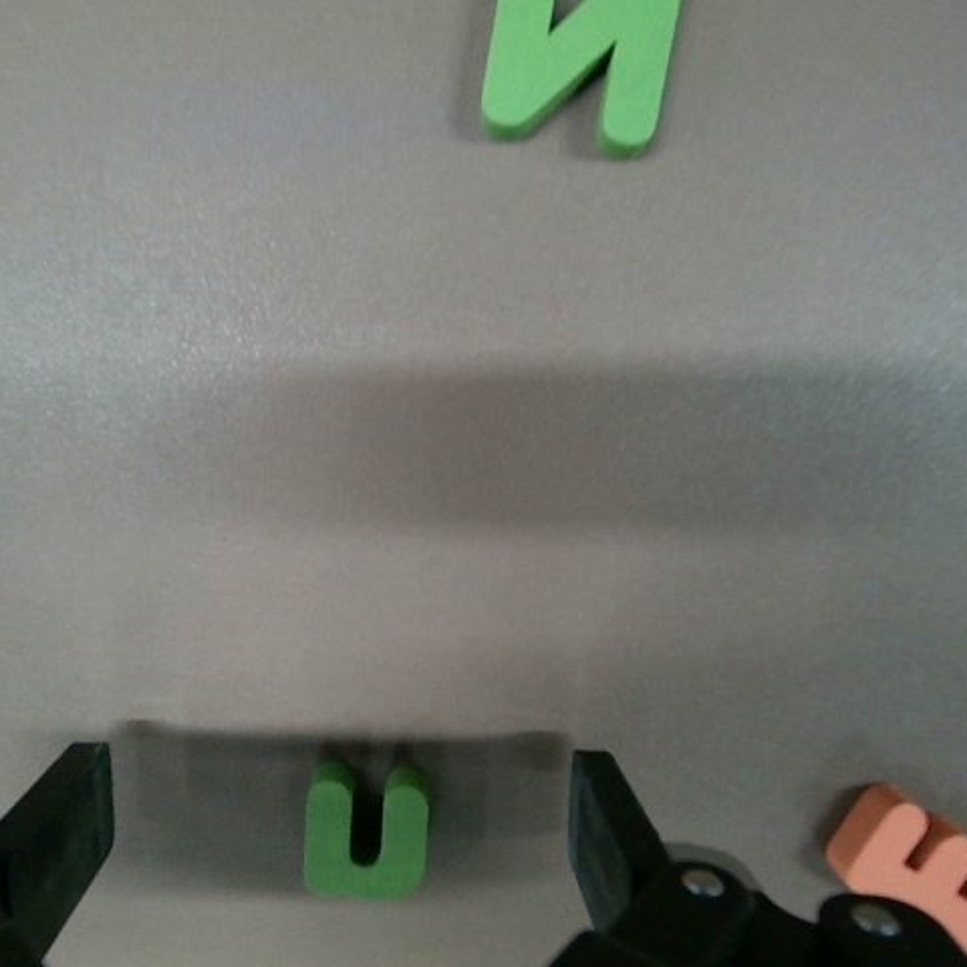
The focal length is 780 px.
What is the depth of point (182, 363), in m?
0.145
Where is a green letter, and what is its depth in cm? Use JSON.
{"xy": [538, 65], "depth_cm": 13.0}
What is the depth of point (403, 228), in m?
0.141
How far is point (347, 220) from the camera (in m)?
0.141
